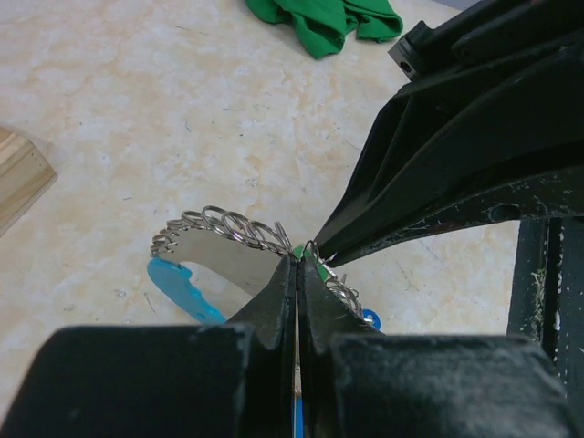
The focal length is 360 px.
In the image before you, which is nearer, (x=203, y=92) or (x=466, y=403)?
(x=466, y=403)

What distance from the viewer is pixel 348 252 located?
0.15 m

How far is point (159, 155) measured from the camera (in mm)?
359

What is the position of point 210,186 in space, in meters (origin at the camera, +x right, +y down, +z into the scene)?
(-0.084, -0.032, 0.348)

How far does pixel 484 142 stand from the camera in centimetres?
10.2

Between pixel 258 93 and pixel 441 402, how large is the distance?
425 mm

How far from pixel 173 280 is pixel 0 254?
0.636ft

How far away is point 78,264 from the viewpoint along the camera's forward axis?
0.30m

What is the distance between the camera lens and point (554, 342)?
1.012 ft

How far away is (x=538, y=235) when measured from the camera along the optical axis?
38.3 centimetres

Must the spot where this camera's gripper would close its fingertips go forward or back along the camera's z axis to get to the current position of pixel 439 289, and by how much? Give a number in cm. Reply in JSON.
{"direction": "forward", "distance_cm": 17.2}

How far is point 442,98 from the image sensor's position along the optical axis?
0.419 ft

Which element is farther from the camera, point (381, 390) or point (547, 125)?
point (547, 125)

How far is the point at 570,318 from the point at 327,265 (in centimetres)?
28.9

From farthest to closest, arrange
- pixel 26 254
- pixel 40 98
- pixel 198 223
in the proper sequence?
pixel 40 98, pixel 26 254, pixel 198 223

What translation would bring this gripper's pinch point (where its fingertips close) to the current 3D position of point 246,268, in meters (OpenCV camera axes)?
(-0.024, 0.004, 0.018)

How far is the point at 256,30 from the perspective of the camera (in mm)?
477

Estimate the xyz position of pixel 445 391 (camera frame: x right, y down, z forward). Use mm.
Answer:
(13, 15, 30)

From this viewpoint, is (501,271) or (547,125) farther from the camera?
(501,271)

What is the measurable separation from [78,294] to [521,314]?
394mm

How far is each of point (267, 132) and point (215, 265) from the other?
24.4cm

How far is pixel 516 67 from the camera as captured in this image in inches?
3.72

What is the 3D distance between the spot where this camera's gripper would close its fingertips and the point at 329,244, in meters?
0.02

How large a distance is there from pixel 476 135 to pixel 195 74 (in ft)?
1.29

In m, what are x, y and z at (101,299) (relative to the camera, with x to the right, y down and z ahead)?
(-0.157, 0.065, 0.284)

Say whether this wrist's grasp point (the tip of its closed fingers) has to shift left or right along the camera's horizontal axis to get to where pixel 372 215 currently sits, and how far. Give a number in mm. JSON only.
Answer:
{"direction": "right", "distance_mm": 28}

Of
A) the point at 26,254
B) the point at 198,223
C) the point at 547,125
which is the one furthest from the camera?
the point at 26,254
